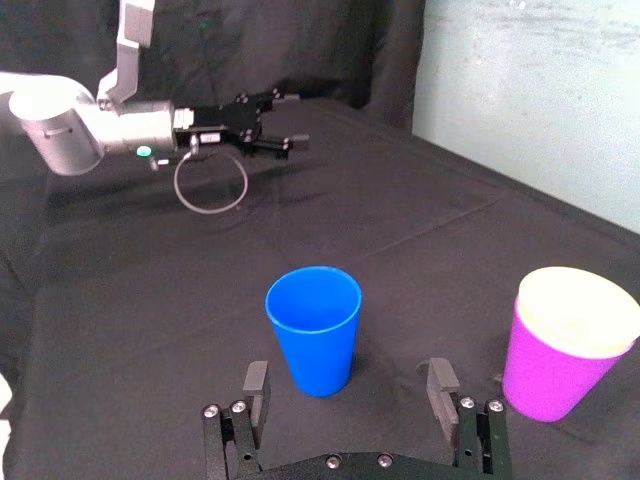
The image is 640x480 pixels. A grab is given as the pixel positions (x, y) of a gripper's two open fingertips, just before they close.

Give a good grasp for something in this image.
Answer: [[256, 333], [376, 320]]

